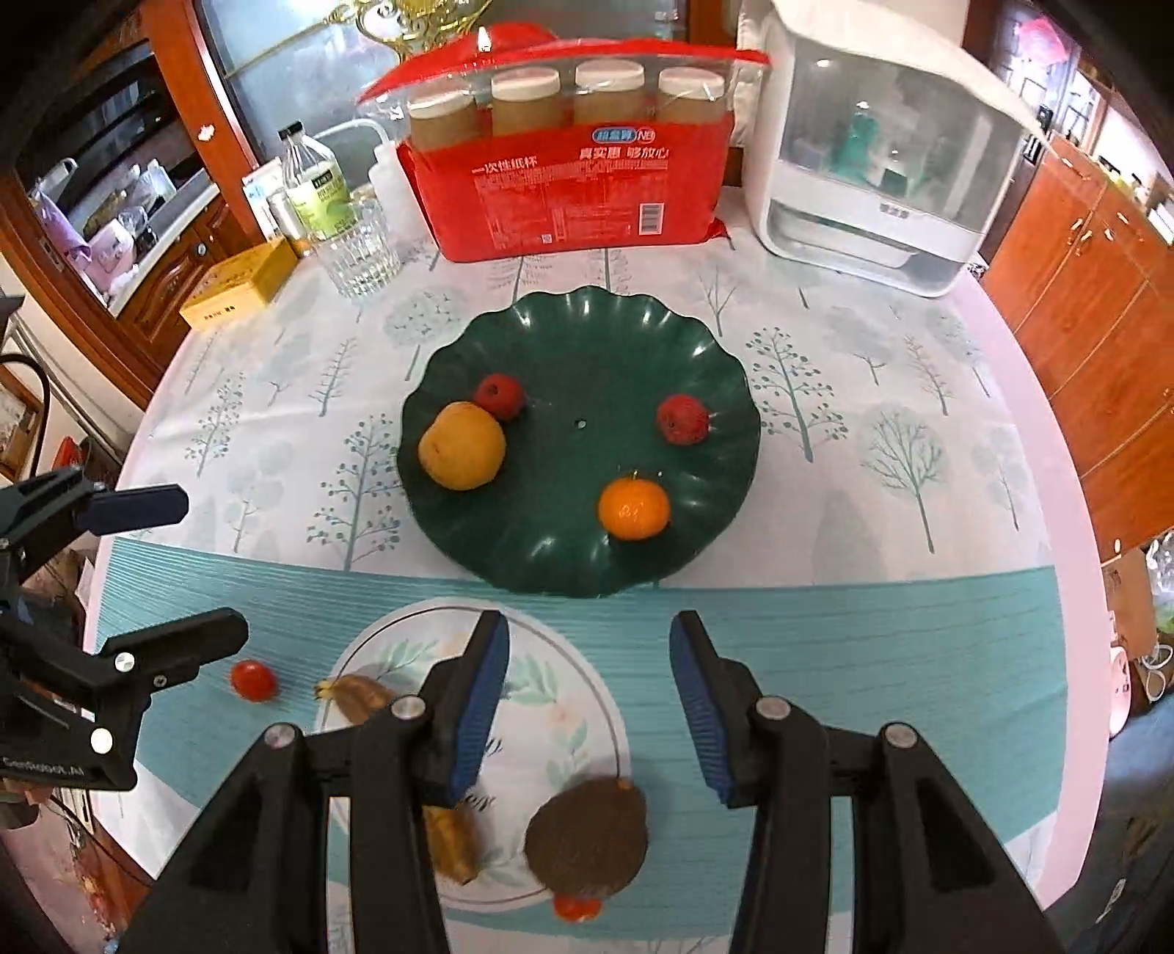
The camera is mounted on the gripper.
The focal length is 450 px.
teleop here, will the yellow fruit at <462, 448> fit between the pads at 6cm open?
yes
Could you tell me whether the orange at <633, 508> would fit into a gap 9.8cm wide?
yes
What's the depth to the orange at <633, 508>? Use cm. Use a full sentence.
The distance from the camera to the orange at <633, 508> is 24.1cm.
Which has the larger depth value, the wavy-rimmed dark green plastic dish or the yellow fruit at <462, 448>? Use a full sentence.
Comparing the wavy-rimmed dark green plastic dish with the yellow fruit at <462, 448>, the object at greater depth is the wavy-rimmed dark green plastic dish.
